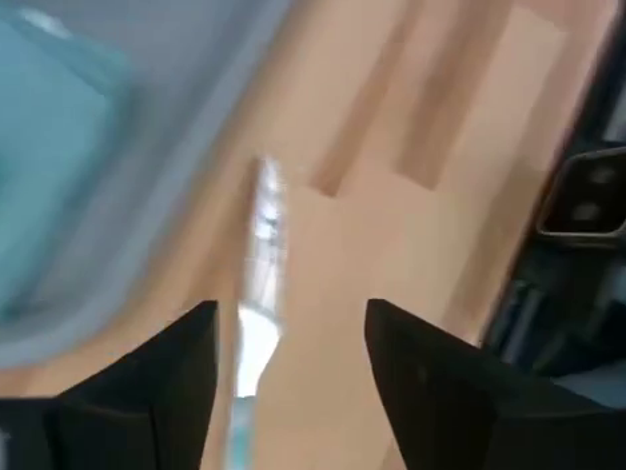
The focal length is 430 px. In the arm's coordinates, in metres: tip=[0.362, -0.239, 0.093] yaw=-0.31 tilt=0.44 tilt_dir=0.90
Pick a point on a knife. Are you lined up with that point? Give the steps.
Knife: pixel (262, 241)
Spot straight below the gripper: (248, 297)
Gap right in the image ≈ 0.006 m
Gap up in the image ≈ 0.026 m
Image right, in the arm's axes = (cos(yaw), sin(yaw)) = (cos(-0.31), sin(-0.31)) = (0.952, -0.305)
Image up, in the arm's axes = (-sin(yaw), cos(yaw)) = (0.305, 0.952)
Move = gap right * image right + gap up * image up = 0.006 * (0.952, -0.305) + 0.026 * (0.305, 0.952) = (0.014, 0.023) m
New position = tip + move = (0.362, -0.239) + (0.014, 0.023) = (0.376, -0.216) m
Distance to move = sqrt(0.014^2 + 0.023^2) = 0.027 m
Lined up (within 0.02 m)? 0.027 >= 0.02, so no
